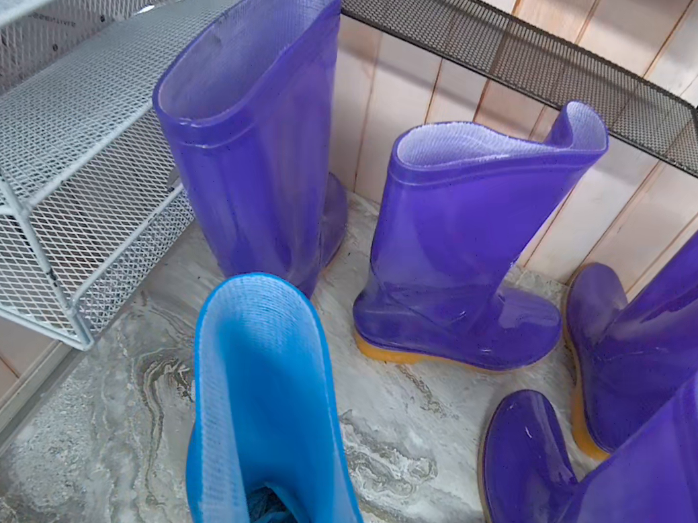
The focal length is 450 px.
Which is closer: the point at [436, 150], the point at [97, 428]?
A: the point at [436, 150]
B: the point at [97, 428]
A: the point at [436, 150]
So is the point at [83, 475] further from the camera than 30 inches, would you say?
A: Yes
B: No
B: No
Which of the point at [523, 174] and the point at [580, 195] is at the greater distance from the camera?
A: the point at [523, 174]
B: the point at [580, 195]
B: the point at [580, 195]
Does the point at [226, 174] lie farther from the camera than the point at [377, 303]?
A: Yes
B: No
B: No
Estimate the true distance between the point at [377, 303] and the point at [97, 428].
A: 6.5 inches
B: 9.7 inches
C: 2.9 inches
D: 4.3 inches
B: 9.7 inches
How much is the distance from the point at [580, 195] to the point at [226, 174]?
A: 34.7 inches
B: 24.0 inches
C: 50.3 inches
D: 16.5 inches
D: 16.5 inches
